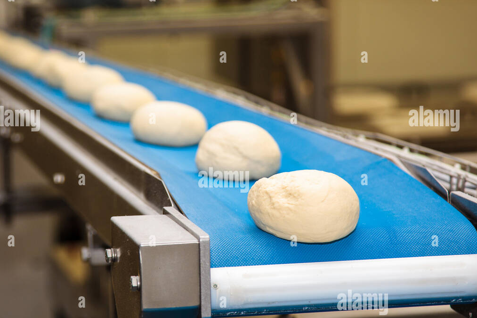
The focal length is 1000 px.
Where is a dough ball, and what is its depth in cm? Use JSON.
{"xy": [304, 205], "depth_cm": 135.5}
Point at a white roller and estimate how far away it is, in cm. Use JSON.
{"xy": [355, 281], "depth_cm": 122.4}
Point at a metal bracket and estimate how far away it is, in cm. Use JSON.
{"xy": [162, 279], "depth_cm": 117.2}
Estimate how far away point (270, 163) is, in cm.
164.9
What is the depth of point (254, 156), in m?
1.619
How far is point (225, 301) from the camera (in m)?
1.196
